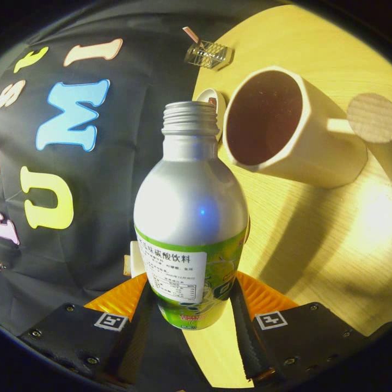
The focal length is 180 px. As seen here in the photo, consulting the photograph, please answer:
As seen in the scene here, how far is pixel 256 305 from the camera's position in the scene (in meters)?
0.082

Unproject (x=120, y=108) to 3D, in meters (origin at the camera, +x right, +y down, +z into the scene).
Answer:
(-0.273, -0.369, 0.541)

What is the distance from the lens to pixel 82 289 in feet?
2.238

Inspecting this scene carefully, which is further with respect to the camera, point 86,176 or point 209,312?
point 86,176

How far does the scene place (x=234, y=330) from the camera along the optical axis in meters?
0.231

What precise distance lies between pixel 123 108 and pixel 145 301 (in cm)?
67.7

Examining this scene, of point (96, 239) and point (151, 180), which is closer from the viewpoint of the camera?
point (151, 180)

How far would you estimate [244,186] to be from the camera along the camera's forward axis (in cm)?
28.5

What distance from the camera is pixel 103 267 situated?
2.260 feet

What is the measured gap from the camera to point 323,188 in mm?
163

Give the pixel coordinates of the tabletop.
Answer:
(356,245)

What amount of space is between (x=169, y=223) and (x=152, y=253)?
0.91 inches

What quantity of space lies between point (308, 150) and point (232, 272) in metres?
0.094

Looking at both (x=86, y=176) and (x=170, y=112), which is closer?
(x=170, y=112)

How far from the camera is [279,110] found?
13.4 centimetres

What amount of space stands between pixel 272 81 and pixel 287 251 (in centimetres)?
21.3

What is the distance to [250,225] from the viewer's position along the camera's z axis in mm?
262

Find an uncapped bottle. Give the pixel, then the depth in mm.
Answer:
[191,218], 73 mm

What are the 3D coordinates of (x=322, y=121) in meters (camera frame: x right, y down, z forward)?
(0.068, -0.047, 0.070)

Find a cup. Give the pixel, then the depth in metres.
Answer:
[302, 136], 0.077 metres
